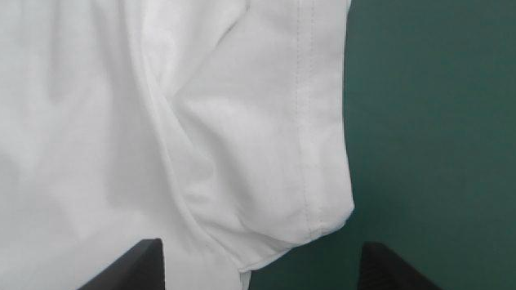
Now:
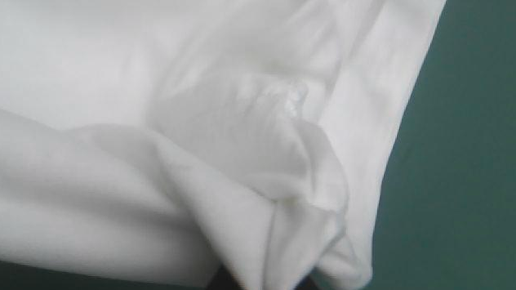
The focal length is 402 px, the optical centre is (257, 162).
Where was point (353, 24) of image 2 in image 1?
out of view
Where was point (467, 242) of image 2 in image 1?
[398, 82]
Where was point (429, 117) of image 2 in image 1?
out of view
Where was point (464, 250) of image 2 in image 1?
[397, 91]
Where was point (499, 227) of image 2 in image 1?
[435, 56]
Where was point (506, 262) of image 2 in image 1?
[450, 95]
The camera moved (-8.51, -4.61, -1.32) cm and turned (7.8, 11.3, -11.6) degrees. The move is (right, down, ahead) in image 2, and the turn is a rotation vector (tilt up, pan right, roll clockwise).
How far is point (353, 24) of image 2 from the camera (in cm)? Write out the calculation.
Same point in image 1: out of view, so can't triangulate
Estimated depth: about 22.2 cm
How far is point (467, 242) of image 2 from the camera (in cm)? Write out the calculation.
Same point in image 1: (398, 82)
Lens distortion: small
With the camera's turn undone = (398, 82) rotated by (-7.8, -11.3, 11.6) degrees = (320, 160)
Disparity in x = 320 - 467 = -147 px
Pixels from centre = 320 - 257 = 63 px
Depth = (focal length * move right - pixels from centre * move ahead) / disparity = (402 * (-8.51) - 63 * (-1.32)) / (-147) = (-3421.02 - (-83.16)) / (-147) = -3337.86 / (-147) = 22.7 cm
